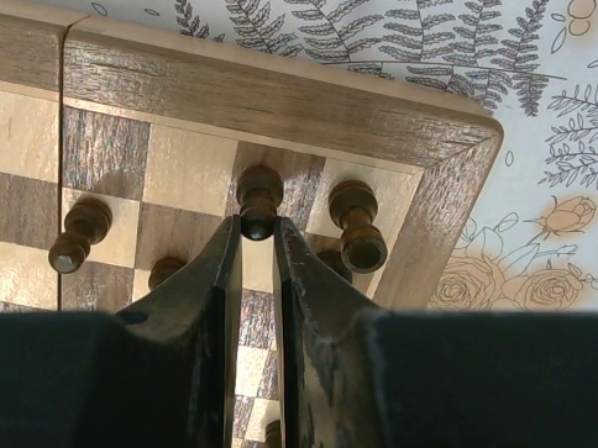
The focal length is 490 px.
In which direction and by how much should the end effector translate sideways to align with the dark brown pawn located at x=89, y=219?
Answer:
Probably 5.7 cm left.
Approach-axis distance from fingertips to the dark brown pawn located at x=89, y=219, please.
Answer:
Estimated 1.2 cm.
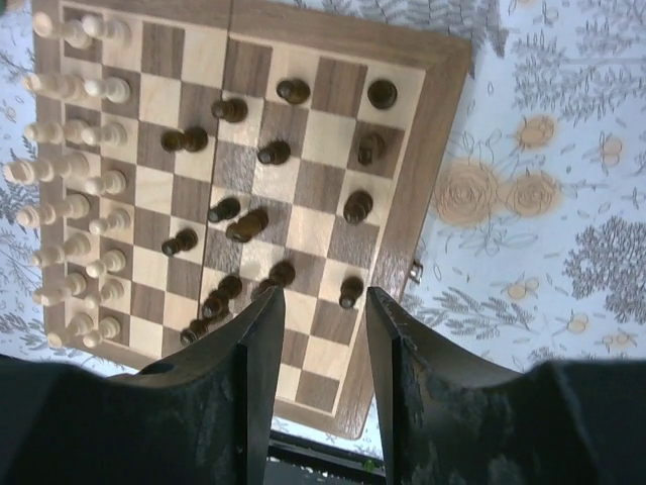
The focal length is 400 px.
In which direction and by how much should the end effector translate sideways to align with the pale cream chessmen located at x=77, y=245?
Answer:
Probably 18.8 cm left.
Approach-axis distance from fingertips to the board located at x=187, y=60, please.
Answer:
Estimated 17.0 cm.
